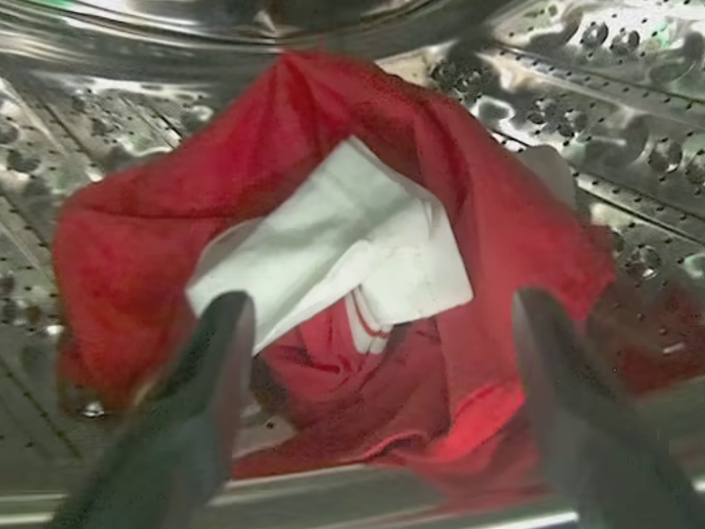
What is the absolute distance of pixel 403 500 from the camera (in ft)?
0.550

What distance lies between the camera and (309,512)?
169 mm

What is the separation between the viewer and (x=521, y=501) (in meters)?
0.159

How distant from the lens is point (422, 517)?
0.539 ft

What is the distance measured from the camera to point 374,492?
0.170m
